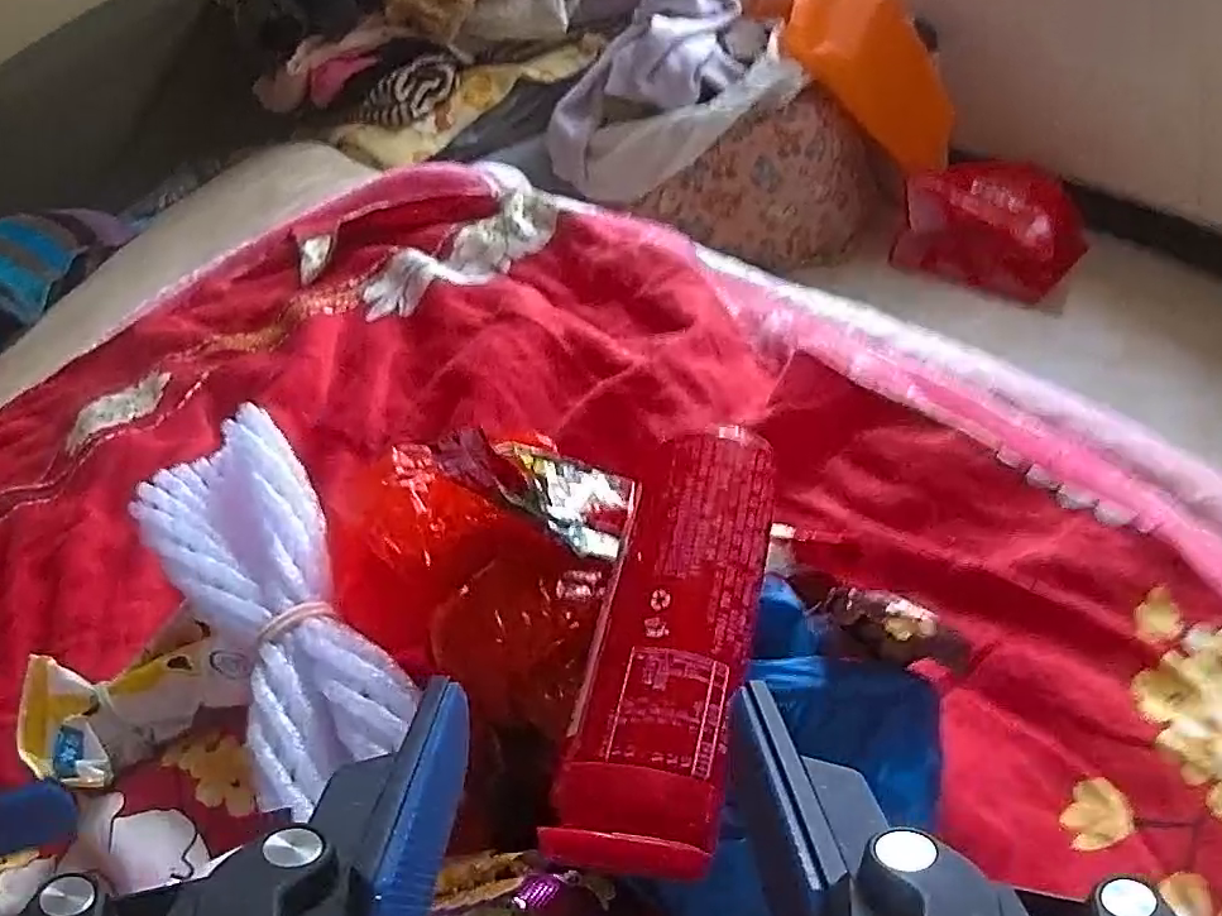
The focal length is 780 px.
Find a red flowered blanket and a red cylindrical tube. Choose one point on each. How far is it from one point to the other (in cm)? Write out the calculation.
Red flowered blanket: pixel (580, 339), depth ≈ 30.6 cm
Red cylindrical tube: pixel (674, 641), depth ≈ 13.9 cm
Gap in the image plane ≈ 9.5 cm
Depth gap = 30.6 − 13.9 = 16.7 cm
Distance = √(gap in the image plane² + depth gap²) = √(9.5² + 16.7²) = 19.2 cm
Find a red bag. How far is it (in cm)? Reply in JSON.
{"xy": [985, 225], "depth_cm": 113.9}
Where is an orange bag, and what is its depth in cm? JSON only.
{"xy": [871, 48], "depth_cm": 110.6}
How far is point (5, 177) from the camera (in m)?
1.415
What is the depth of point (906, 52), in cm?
112.8
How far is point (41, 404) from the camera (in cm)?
57.1
